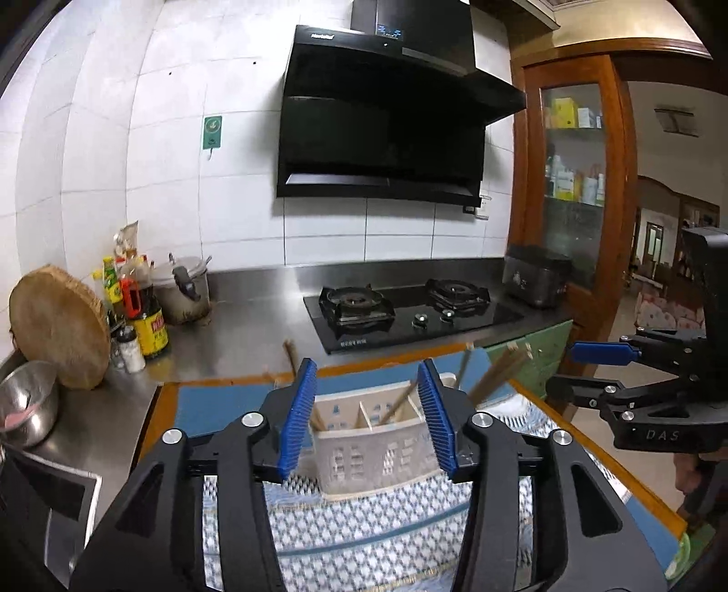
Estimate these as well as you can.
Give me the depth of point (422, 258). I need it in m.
roughly 1.248 metres
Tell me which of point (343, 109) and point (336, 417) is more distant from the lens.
point (343, 109)
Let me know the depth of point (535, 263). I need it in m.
roughly 1.014 metres
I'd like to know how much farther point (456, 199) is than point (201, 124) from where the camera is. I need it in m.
roughly 0.398 metres
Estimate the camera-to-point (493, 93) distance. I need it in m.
roughly 0.770 metres
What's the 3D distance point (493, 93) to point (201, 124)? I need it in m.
roughly 1.092 metres
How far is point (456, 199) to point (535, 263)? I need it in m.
roughly 0.447 metres
